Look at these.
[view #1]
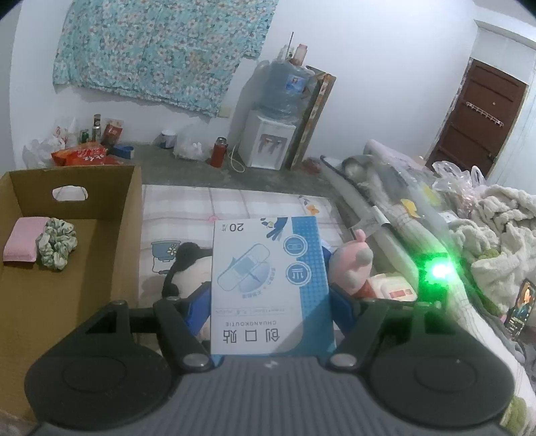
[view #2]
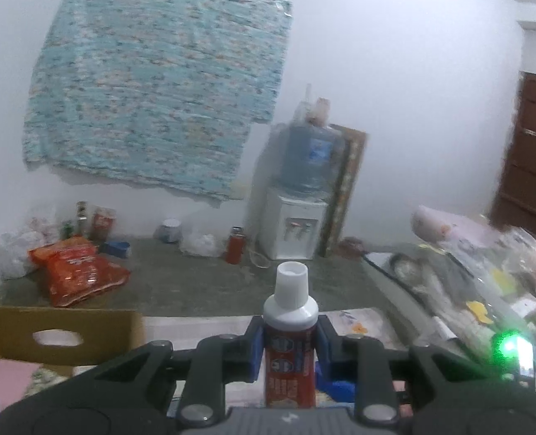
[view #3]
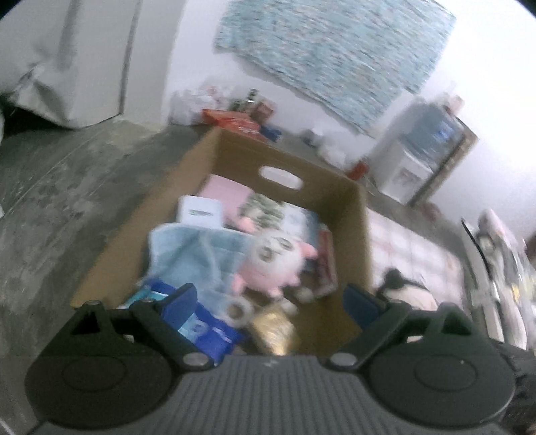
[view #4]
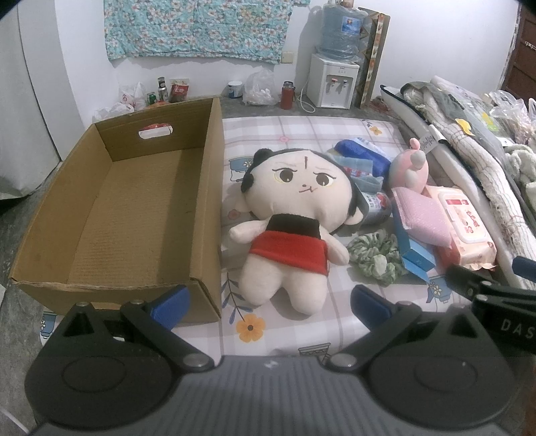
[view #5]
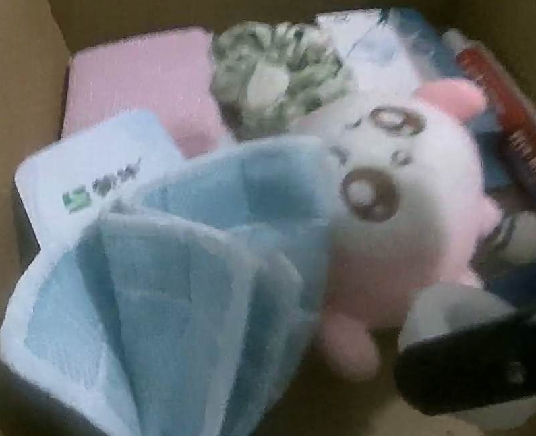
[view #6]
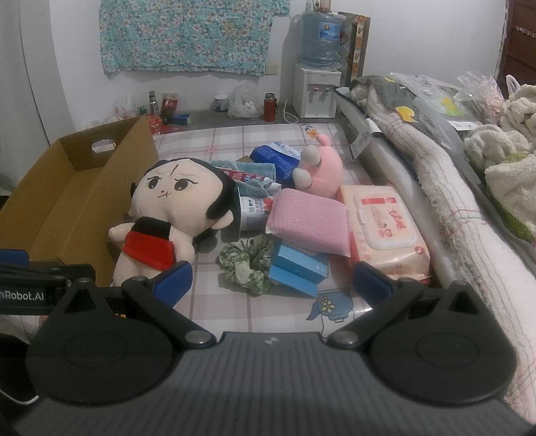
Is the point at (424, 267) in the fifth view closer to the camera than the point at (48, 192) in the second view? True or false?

True.

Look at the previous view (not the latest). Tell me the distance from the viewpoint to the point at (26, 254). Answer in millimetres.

170

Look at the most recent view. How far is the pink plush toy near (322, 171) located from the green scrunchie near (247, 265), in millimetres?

181

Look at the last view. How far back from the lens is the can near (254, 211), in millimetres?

361

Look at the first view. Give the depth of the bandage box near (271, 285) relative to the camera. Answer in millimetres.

131

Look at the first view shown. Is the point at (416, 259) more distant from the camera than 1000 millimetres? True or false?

False.

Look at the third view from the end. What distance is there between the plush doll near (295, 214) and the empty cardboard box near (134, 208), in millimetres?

291

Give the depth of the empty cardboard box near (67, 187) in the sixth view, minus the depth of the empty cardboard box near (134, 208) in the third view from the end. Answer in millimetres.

103

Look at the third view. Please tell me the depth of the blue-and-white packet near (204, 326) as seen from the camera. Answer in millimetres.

243

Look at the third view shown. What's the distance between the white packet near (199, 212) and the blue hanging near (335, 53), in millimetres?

1493

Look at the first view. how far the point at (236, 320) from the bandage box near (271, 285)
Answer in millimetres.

26

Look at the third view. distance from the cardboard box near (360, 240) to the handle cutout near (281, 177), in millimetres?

190

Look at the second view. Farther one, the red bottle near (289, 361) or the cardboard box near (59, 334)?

cardboard box

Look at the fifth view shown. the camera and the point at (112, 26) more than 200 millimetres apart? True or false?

True.

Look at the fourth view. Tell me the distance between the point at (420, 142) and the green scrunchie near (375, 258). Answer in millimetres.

379

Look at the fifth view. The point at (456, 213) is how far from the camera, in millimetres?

165

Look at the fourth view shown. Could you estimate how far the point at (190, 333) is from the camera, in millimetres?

275

